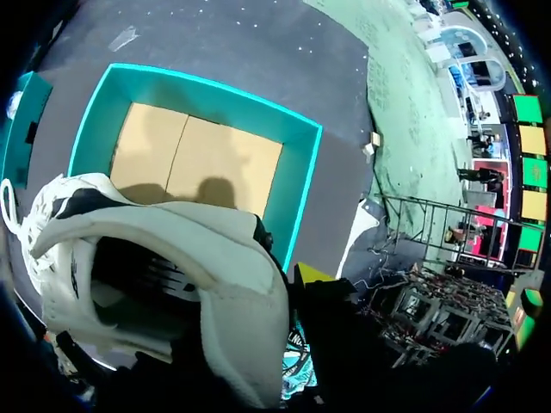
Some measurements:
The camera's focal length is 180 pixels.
Need the farther of the spot at pixel (269, 122) and the spot at pixel (249, 144) from the camera.
spot at pixel (249, 144)
Between the spot at pixel (399, 84) and the spot at pixel (175, 107), what's closest to the camera?
spot at pixel (175, 107)
In the actual world, the spot at pixel (346, 264) is how far from the spot at pixel (393, 132)? In millimetres, please. Number only.
1526
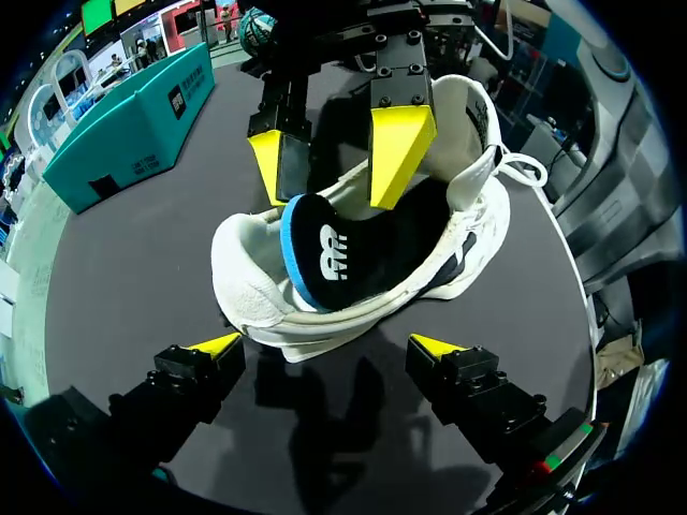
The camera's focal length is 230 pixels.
Need the farther of the spot at pixel (240, 202) and the insole at (322, 251) from the camera.
spot at pixel (240, 202)
Between the spot at pixel (204, 184) and the spot at pixel (291, 209), what's closest to the camera?
spot at pixel (291, 209)
In the actual world, the insole at (322, 251) is how far from the spot at pixel (204, 184)? In millimetres, please. Number only.
233
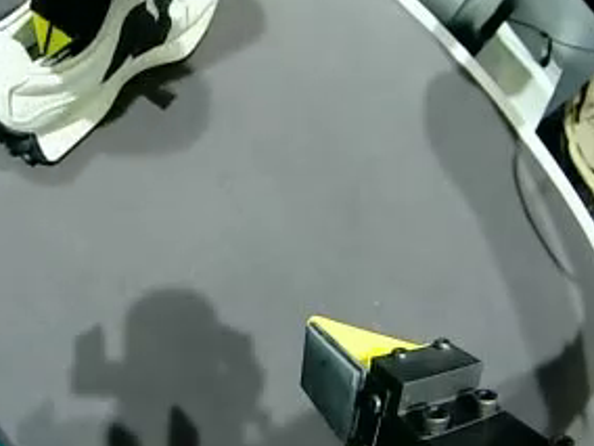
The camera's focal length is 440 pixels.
Need the farther of the spot at pixel (149, 392) and the spot at pixel (346, 36) from the camera.
spot at pixel (346, 36)
Between the spot at pixel (377, 197) and the white shoe at (109, 53), what's closest to the camera?
white shoe at (109, 53)
In the actual world, the white shoe at (109, 53) is how far from the spot at pixel (241, 147)? In millimetres, please. Number only.
138
